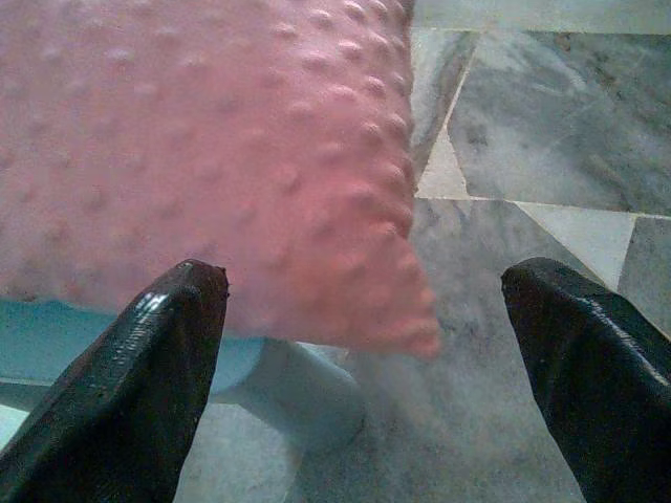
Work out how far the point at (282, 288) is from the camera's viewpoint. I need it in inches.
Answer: The point at (282, 288) sits about 5.6 inches away.
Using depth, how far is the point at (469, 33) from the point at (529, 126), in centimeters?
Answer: About 21.1 centimeters.
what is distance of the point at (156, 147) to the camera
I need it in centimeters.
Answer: Looks like 14.6 centimeters.
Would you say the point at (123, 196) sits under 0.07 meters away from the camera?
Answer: No.
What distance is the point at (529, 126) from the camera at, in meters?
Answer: Somewhere near 0.613 meters.
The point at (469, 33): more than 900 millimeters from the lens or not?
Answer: No.
